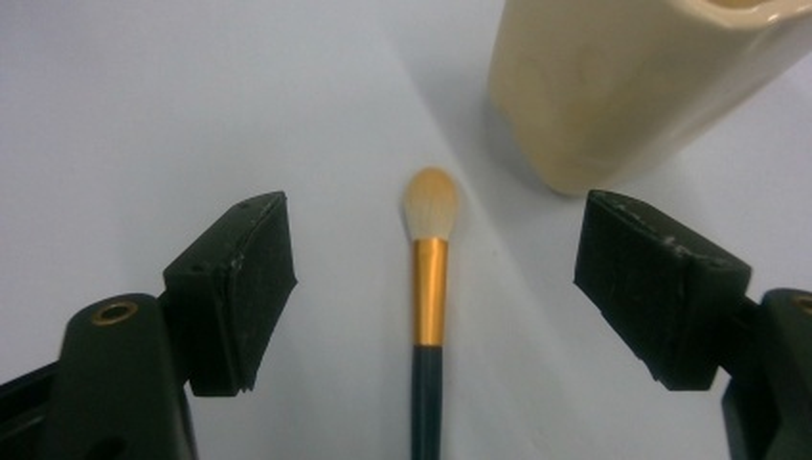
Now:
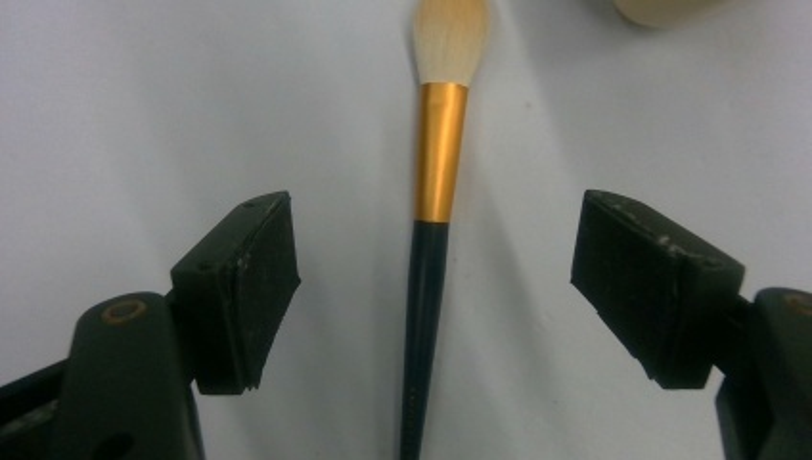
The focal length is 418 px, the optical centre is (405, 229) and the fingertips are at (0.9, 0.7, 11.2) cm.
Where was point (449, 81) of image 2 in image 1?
[433, 236]
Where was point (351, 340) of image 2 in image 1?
out of view
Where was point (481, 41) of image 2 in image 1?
[454, 210]
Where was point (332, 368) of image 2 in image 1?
out of view
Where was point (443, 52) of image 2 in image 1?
[427, 217]
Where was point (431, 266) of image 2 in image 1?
[430, 387]
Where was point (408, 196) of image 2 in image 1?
[406, 327]
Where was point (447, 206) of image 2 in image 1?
[439, 331]
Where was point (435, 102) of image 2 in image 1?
[424, 252]
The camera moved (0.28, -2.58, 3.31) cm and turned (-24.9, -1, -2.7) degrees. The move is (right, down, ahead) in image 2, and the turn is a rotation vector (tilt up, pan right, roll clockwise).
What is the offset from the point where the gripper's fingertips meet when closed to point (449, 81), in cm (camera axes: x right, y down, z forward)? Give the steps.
Match in image 1: (433, 236)
Lens distortion: small
Without the rotation = (433, 236) rotated by (24.9, 1, 2.7) degrees = (448, 45)
Shift in y = 45 - 81 = -36 px
Pixels from centre = 45 - 229 = -184 px
Depth = (focal length · move down - pixels from centre · move ahead) / shift = (418 · (-2.58) - (-184) · 3.31) / (-36) = (-1078.44 - (-609.04)) / (-36) = -469.4 / (-36) = 13.0 cm
Right of the camera = (x - centre x) · depth / focal length = (449 - 405) · 13.0 / 418 = 1.4 cm
Down from the camera = (y - centre y) · depth / focal length = (81 - 229) · 13.0 / 418 = -4.6 cm
Offset = (right, down, depth) - fingertips = (1.4, -4.6, 13.0) - (0.9, 0.7, 11.2) = (0.5, -5.3, 1.8) cm
Between the fingers? no
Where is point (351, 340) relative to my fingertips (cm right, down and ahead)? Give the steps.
Match in image 1: out of view, so can't triangulate
Estimated depth ≈ 15.8 cm
Right of the camera = (x - centre x) · depth / focal length = (351 - 405) · 15.8 / 418 = -2.0 cm
Down from the camera = (y - centre y) · depth / focal length = (340 - 229) · 15.8 / 418 = 4.2 cm
Offset = (right, down, depth) - fingertips = (-2.0, 4.2, 15.8) - (0.9, 0.7, 11.2) = (-2.9, 3.5, 4.6) cm
Between the fingers? no
